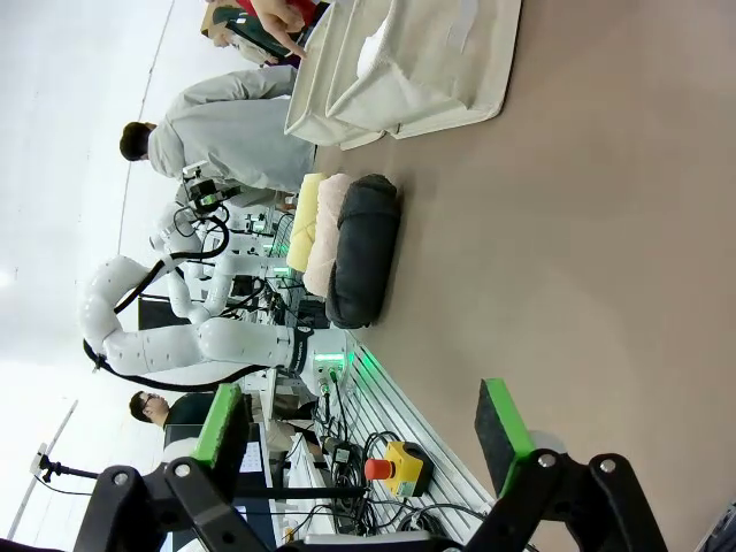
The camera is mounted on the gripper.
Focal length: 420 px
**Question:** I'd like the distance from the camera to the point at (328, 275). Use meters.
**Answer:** Around 0.72 meters

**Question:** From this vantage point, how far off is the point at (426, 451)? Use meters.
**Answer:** Around 0.68 meters

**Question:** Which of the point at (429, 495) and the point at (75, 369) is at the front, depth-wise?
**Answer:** The point at (429, 495)

